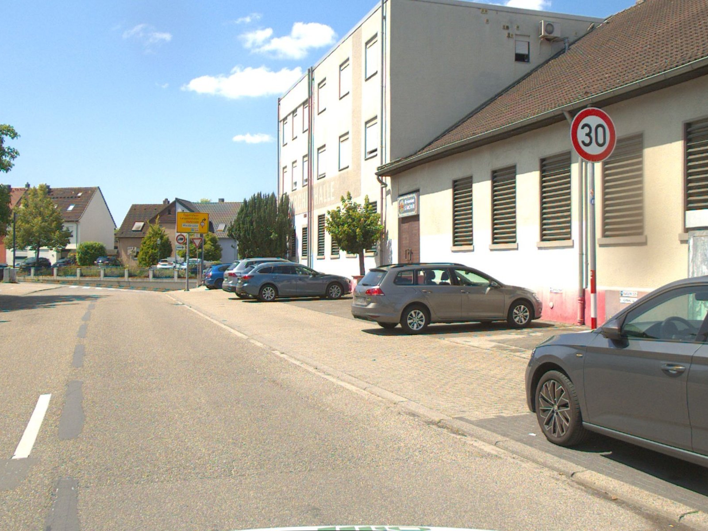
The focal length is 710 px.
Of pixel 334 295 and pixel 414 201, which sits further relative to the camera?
pixel 334 295

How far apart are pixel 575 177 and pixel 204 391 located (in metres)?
11.6

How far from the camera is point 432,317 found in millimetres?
15834

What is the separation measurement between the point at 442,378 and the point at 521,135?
1127cm

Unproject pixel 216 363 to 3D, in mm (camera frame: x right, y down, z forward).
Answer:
(-2146, 1459, 11130)

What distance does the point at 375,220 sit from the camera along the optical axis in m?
28.2

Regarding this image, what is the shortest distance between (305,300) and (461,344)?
14511 mm

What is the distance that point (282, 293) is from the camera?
1113 inches

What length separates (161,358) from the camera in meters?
11.6

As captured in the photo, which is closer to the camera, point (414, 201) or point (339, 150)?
point (414, 201)

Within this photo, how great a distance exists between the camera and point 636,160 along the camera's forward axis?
1563 centimetres

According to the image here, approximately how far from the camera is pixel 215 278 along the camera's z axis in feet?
141

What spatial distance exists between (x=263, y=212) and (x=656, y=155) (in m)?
28.6

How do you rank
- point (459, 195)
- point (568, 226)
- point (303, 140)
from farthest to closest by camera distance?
point (303, 140), point (459, 195), point (568, 226)

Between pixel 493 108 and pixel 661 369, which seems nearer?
pixel 661 369

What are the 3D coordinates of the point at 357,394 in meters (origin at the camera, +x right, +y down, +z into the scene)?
(0.04, 1.50, 8.72)

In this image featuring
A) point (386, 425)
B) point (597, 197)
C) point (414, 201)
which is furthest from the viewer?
point (414, 201)

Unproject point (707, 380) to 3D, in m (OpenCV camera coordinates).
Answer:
(2.32, 0.72, 4.76)

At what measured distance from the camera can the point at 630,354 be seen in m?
5.41

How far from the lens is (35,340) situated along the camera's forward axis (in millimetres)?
14471

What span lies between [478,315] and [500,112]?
10258 mm

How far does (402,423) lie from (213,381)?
10.7ft

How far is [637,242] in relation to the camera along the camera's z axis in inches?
600
